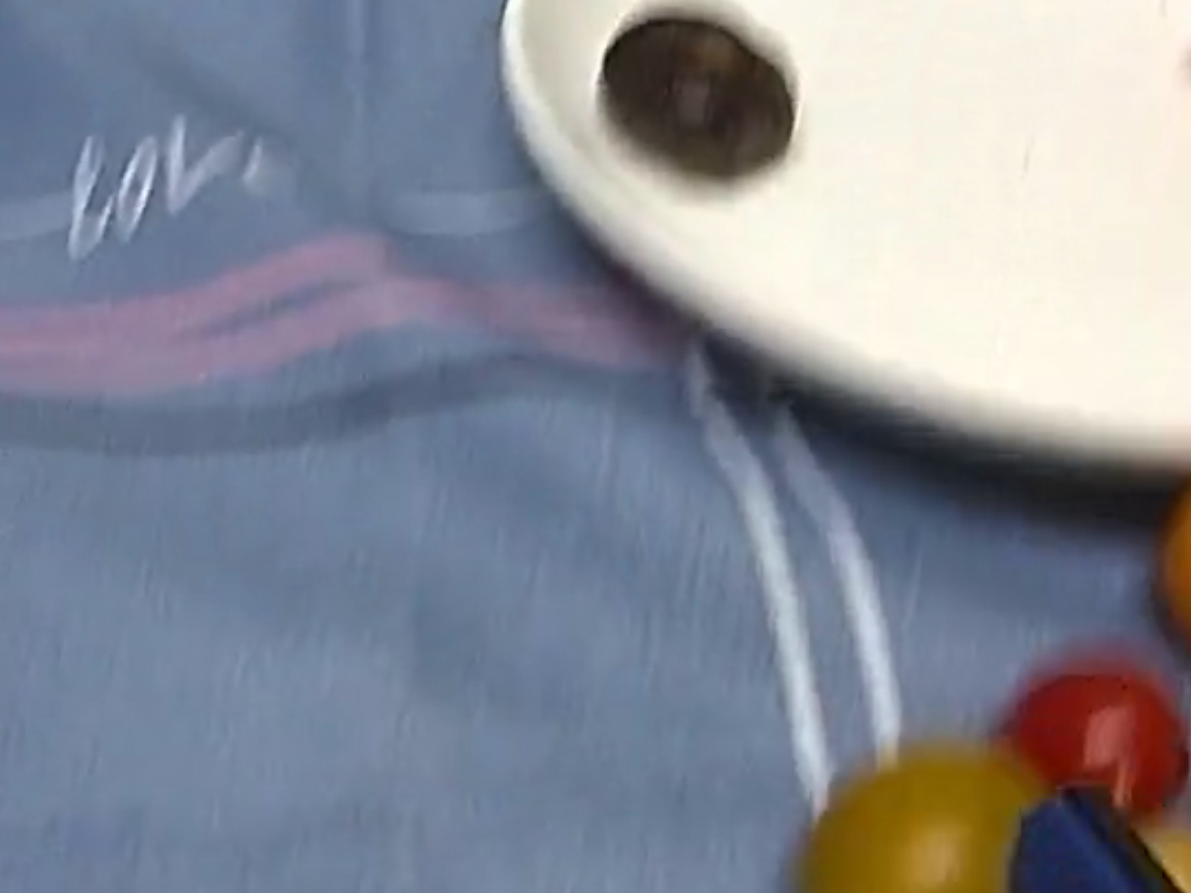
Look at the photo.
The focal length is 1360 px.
[request] Does the dark brown fruit seen at 695,87 span more than 9 centimetres in width? Return a boolean.
[reply] false
[request] The white plate seen at 1026,226 is the goal: which vertical direction on screen gets the dark brown fruit seen at 695,87 there?
[reply] down
[request] Horizontally in the image, is the white plate seen at 1026,226 on the left or the right of the dark brown fruit seen at 695,87?
[reply] right
